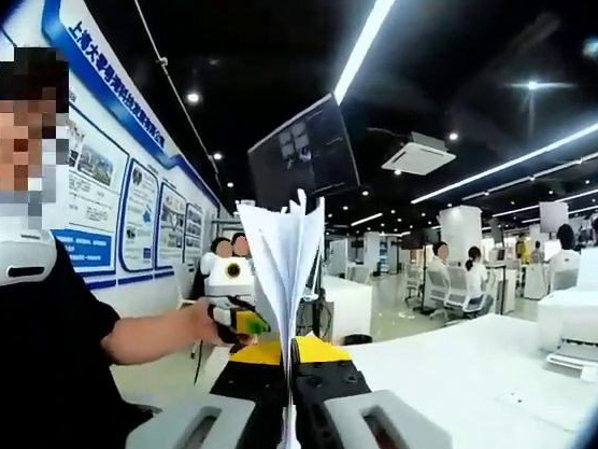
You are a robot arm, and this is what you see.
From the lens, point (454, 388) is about 29.0 centimetres away.
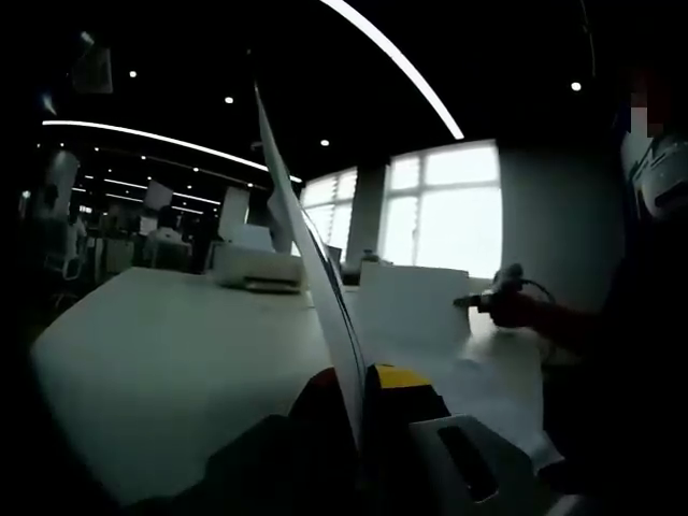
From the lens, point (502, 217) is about 217.8 centimetres away.
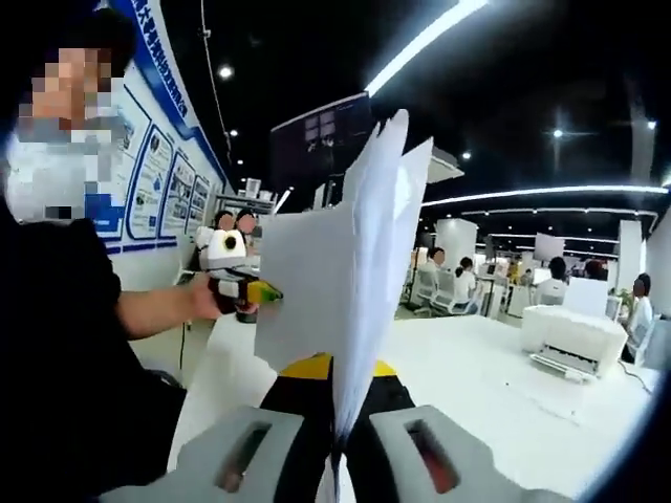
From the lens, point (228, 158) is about 430.7 centimetres away.
